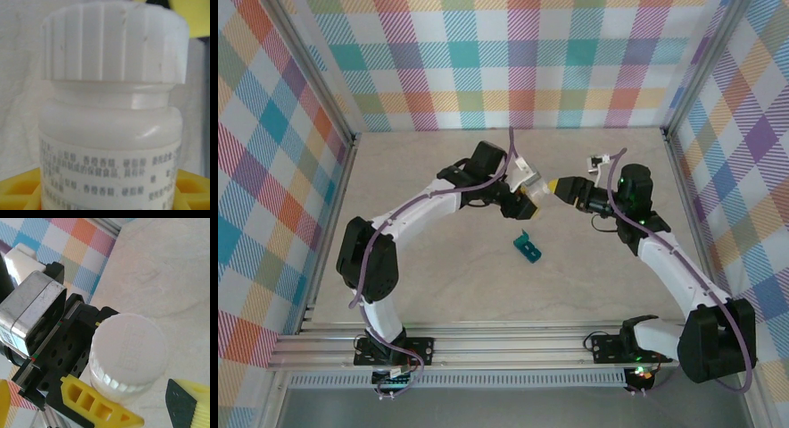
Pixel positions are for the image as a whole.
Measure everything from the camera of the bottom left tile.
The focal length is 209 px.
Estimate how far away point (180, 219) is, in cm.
52.2
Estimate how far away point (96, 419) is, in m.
0.138
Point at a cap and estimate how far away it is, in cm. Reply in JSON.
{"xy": [129, 352], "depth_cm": 10.9}
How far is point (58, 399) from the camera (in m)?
0.143
